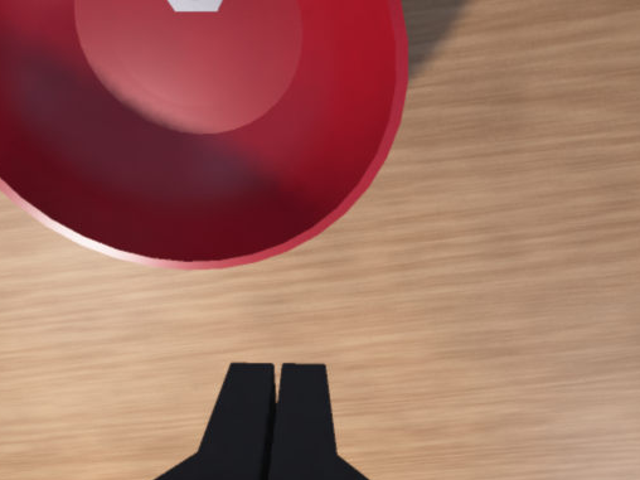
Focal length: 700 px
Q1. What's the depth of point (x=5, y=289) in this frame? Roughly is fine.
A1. The depth is 26 centimetres.

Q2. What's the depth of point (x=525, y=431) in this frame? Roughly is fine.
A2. The depth is 30 centimetres.

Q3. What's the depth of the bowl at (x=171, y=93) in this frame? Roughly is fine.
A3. The depth is 21 centimetres.

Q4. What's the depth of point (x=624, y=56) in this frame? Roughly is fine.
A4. The depth is 21 centimetres.

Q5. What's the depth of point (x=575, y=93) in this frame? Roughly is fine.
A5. The depth is 21 centimetres.

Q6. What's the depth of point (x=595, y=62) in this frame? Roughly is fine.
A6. The depth is 21 centimetres.

